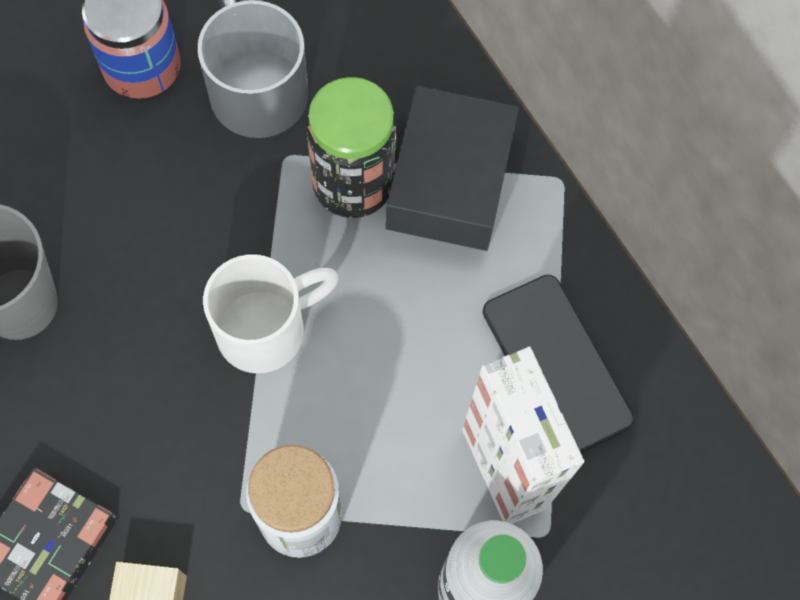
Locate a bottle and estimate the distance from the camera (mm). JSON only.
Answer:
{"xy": [491, 565], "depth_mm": 788}

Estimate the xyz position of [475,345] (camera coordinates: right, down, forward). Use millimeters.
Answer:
(63, 38, 1023)

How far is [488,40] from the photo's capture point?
1.86 metres

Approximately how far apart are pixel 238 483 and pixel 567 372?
28.1cm

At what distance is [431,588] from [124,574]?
0.23 meters

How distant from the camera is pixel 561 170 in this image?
107.8 centimetres

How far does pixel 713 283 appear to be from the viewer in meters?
1.59

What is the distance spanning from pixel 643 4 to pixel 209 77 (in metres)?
0.59

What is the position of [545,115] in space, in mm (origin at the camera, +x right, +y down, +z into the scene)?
(214, -271, 1811)

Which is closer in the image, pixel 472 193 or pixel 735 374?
pixel 472 193

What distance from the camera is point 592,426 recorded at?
0.99 metres

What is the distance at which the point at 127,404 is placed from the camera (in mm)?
1000

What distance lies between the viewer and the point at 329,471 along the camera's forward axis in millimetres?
856

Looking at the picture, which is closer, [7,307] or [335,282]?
[7,307]

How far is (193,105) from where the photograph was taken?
1090mm

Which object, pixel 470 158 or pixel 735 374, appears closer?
pixel 470 158

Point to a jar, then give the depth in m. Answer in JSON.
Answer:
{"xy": [295, 500], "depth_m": 0.849}

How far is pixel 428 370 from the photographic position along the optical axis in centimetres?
101.5

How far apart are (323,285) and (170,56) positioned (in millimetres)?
246
